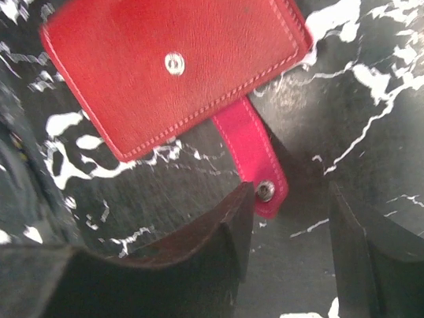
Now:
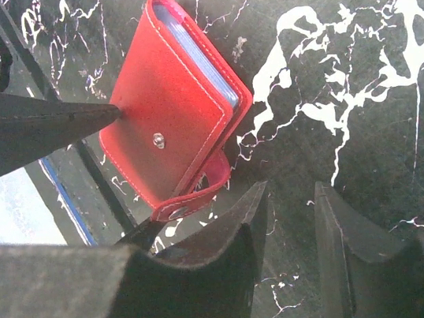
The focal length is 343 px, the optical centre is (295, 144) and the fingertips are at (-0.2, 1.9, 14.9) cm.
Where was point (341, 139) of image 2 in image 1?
[381, 110]
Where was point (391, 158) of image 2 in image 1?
[421, 142]
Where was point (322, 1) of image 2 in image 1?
out of view
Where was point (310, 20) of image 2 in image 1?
out of view
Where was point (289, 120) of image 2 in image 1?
[333, 73]
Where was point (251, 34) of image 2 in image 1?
out of view
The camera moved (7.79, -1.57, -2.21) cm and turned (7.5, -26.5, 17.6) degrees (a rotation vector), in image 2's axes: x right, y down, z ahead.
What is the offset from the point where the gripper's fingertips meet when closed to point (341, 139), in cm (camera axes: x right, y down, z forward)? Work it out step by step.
Match in image 1: (381, 110)
Lens distortion: small
Without the rotation = (381, 110) rotated by (-7.5, 26.5, -17.6) degrees = (571, 93)
Shift in x = 571 - 341 = 230 px
Pixels from centre = 571 - 295 = 276 px
Depth = (focal length × move right - pixels from centre × move ahead) / shift = (343 × 7.79 - 276 × (-2.21)) / 230 = (2671.97 - (-609.96)) / 230 = 3281.93 / 230 = 14.3 cm
Right of the camera = (x - centre x) × depth / focal length = (341 - 295) × 14.3 / 343 = 1.9 cm
Down from the camera = (y - centre y) × depth / focal length = (139 - 144) × 14.3 / 343 = -0.2 cm
Offset = (right, down, depth) - fingertips = (1.9, -0.2, 14.3) - (-0.2, 1.9, 14.9) = (2.1, -2.1, -0.6) cm
Would the fingertips close on that exact spot? no
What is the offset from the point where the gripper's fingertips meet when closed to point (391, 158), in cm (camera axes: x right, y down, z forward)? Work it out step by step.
Match in image 1: (421, 142)
Lens distortion: small
Without the rotation = (421, 142) rotated by (-7.5, 26.5, -17.6) degrees = (653, 112)
Shift in x = 653 - 391 = 262 px
Pixels from centre = 653 - 295 = 358 px
Depth = (focal length × move right - pixels from centre × move ahead) / shift = (343 × 7.79 - 358 × (-2.21)) / 262 = (2671.97 - (-791.18)) / 262 = 3463.15 / 262 = 13.2 cm
Right of the camera = (x - centre x) × depth / focal length = (391 - 295) × 13.2 / 343 = 3.7 cm
Down from the camera = (y - centre y) × depth / focal length = (158 - 144) × 13.2 / 343 = 0.5 cm
Offset = (right, down, depth) - fingertips = (3.7, 0.5, 13.2) - (-0.2, 1.9, 14.9) = (3.9, -1.4, -1.7) cm
Would the fingertips close on that exact spot? no
